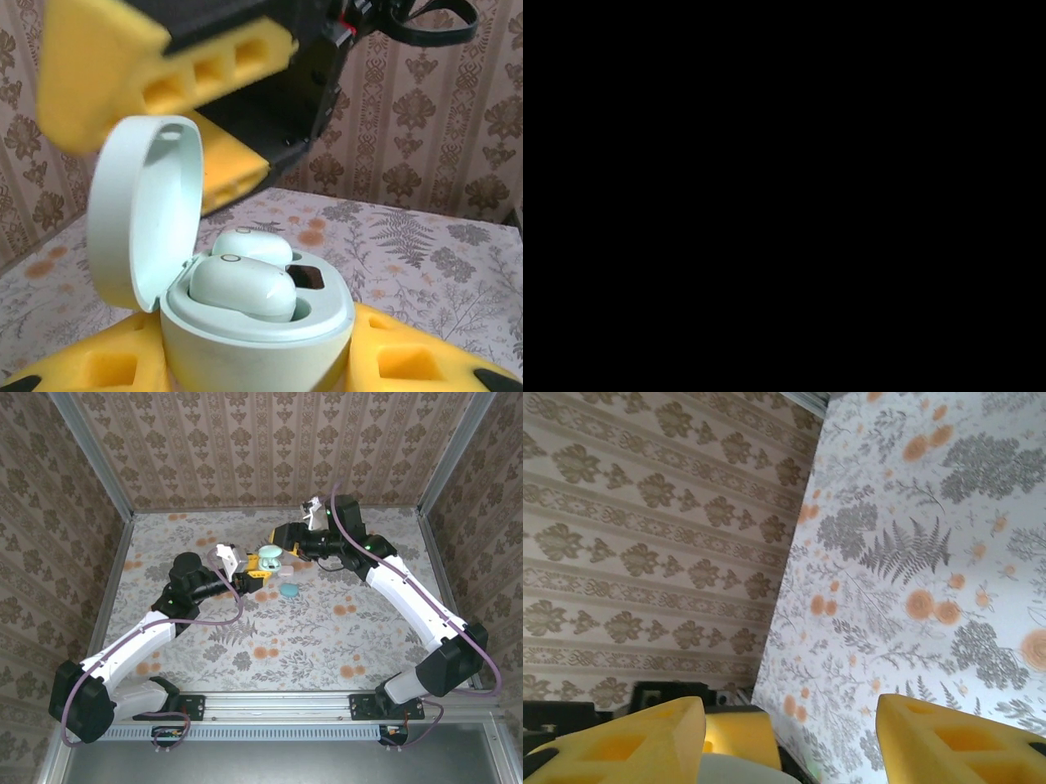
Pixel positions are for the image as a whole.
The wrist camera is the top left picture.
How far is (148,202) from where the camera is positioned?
8.6 cm

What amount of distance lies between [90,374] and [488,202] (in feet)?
2.50

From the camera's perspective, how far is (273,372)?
6.4cm

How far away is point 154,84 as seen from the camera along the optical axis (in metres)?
0.09

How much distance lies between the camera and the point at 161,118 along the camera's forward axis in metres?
0.07

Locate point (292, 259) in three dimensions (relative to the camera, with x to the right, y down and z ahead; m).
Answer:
(0.007, 0.015, 0.096)

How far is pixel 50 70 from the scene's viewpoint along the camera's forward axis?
8.6 cm

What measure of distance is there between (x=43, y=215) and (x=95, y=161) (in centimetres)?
14.7

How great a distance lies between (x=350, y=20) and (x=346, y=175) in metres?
0.65

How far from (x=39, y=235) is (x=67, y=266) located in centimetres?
13.0

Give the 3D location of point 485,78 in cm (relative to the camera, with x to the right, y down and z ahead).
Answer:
(34.4, -18.0, 60.5)

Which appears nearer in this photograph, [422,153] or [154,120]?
[154,120]

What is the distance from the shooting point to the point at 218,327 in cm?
6.4

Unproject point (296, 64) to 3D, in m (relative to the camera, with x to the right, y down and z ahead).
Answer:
(0.012, -0.046, 0.136)

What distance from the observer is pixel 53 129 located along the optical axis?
9.0 cm

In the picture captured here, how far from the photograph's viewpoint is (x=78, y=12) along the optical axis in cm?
7.9

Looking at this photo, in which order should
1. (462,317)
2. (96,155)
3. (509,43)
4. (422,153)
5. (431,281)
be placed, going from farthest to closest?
(96,155)
(422,153)
(509,43)
(431,281)
(462,317)

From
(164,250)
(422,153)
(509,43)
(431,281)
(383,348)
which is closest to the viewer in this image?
(383,348)

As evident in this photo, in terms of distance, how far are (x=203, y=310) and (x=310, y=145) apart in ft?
0.38

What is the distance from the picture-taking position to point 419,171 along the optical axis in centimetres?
71.2

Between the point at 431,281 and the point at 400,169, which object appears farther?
the point at 400,169
